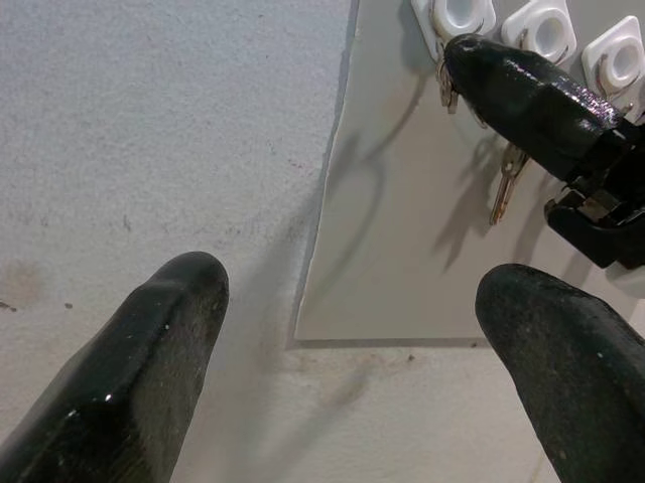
Q1. What's the 3D distance pixel column 429, row 145 to pixel column 600, row 363? Use a full sentence.
A1. The vector from pixel column 429, row 145 to pixel column 600, row 363 has a length of 190 millimeters.

Q2. Give me the depth of pixel column 22, row 289. Use a full sentence.
A2. Along the camera's viewing axis, pixel column 22, row 289 is 202 millimeters out.

Q3. Between pixel column 133, row 232 and pixel column 325, row 284, what's closest to the camera? Use a full sentence.
A3. Looking at pixel column 133, row 232 and pixel column 325, row 284, the camera sits closer to pixel column 133, row 232.

Q4. How far into the scene is pixel column 429, row 145, counting from the camera? Use a full sentence.
A4. Pixel column 429, row 145 appears at a camera distance of 236 millimeters.

Q5. Quick one: how much further out is pixel column 457, row 170 than pixel column 95, row 202? Use a full sentence.
A5. Along the optical axis, pixel column 457, row 170 is offset behind pixel column 95, row 202 by 49 millimeters.

Q6. Please compute the straight-line distance between pixel column 133, row 232 and pixel column 325, row 284. Use a full sentence.
A6. The real-world distance between pixel column 133, row 232 and pixel column 325, row 284 is approximately 110 millimeters.

Q7. Say the depth of pixel column 600, row 363. Use a full sentence.
A7. Measured from the camera, pixel column 600, row 363 is 62 millimeters away.

